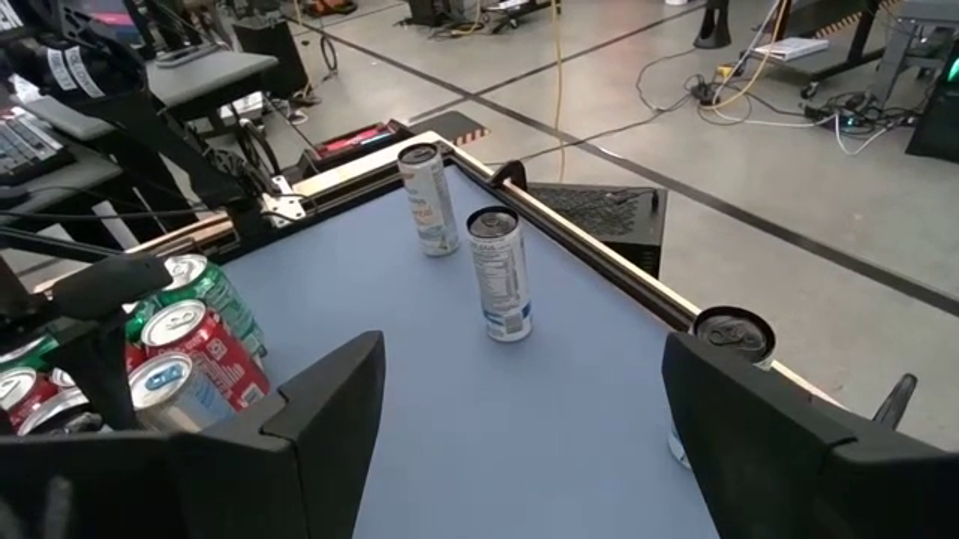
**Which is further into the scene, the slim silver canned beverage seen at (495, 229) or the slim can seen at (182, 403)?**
the slim silver canned beverage

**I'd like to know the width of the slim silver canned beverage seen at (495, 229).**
5 cm

